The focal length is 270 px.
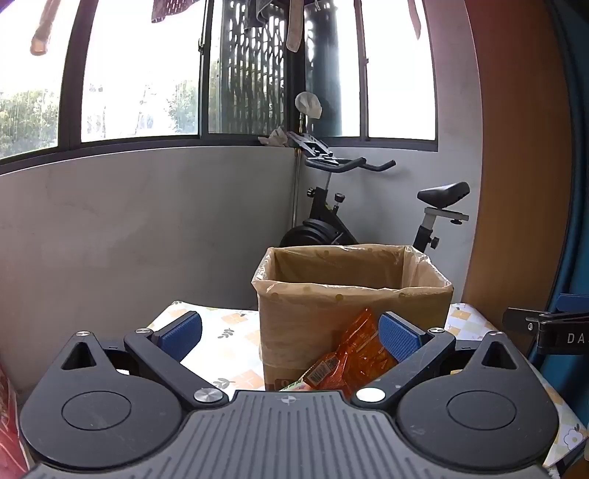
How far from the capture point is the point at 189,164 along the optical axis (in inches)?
47.72

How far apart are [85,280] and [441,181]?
1.714 meters

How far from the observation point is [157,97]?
1145 mm

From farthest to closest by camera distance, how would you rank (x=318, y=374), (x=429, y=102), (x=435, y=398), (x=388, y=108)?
(x=388, y=108) → (x=429, y=102) → (x=318, y=374) → (x=435, y=398)

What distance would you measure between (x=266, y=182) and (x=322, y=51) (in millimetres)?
1102

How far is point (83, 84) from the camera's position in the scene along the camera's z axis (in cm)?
83.0

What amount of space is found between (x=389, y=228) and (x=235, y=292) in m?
0.943

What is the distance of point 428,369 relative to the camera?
70 mm

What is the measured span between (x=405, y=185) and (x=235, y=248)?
3.237 feet

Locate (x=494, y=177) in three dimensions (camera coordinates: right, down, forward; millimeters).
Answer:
(579, -195, 607)

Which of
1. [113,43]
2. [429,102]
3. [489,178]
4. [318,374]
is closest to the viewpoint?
[318,374]

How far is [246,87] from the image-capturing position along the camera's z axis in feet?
5.227

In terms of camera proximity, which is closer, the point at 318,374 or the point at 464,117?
the point at 318,374

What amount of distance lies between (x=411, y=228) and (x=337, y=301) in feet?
3.881

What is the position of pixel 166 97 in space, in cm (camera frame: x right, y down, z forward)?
(-64.5, -77.3, 118.0)

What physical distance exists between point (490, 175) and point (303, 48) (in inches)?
68.80

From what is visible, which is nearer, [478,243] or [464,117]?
[478,243]

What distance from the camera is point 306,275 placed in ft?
1.754

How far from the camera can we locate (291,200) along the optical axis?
1777mm

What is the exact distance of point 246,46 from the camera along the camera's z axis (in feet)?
4.934

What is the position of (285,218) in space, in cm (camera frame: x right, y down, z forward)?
(-3.3, -17.2, 176.7)

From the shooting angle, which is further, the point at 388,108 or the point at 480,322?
the point at 388,108

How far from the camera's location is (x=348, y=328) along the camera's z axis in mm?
368
